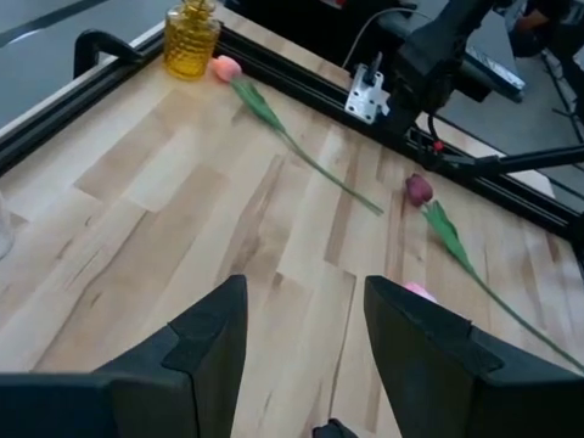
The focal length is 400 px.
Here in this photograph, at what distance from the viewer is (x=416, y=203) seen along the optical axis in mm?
566

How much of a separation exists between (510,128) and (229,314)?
12.148ft

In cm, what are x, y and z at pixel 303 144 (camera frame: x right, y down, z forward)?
(1.6, -10.6, 56.1)

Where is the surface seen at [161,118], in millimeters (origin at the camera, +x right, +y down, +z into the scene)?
(-162, -124, 480)

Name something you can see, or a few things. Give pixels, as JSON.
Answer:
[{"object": "small amber glass vase", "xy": [191, 35]}]

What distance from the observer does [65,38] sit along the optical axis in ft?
6.020

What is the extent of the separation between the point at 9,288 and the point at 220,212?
20.4 centimetres

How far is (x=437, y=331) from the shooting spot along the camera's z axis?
73 mm

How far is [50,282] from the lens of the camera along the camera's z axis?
0.309 metres

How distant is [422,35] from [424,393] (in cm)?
57.1

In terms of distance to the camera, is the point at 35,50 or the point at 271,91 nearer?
the point at 271,91

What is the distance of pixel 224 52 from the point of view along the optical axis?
23.92 inches

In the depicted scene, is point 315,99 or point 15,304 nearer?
point 15,304

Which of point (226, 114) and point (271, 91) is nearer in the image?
point (226, 114)

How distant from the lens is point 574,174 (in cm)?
318.7

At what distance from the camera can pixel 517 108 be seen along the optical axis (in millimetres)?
3600

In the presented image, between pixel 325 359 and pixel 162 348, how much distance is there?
0.325 metres

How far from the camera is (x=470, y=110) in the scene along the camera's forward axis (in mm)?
3159
